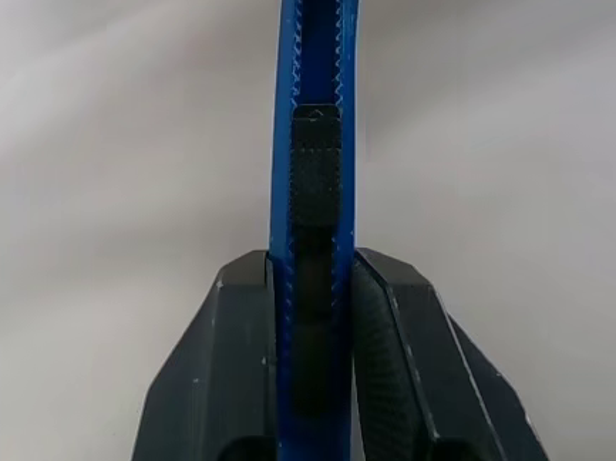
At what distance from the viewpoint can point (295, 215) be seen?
0.091m

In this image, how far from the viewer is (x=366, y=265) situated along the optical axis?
0.086 meters

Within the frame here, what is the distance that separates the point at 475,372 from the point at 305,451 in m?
0.033

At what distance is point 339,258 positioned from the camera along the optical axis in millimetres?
90

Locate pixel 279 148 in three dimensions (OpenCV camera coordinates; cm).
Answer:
(-0.5, -1.4, 9.7)

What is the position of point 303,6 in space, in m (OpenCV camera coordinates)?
(-0.001, -0.043, 0.108)

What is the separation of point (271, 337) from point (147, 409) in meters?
0.016

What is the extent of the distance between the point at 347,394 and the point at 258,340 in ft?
0.089

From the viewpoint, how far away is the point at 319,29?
10.6 cm

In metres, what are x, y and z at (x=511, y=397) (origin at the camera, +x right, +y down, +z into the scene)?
(0.023, 0.019, 0.065)

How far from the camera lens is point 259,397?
0.198 ft

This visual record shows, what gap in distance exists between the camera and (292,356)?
0.087m

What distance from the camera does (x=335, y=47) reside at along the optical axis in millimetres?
105

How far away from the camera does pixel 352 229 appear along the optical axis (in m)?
0.091

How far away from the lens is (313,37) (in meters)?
0.106

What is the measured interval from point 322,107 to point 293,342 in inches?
1.63

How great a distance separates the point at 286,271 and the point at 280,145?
2.3cm
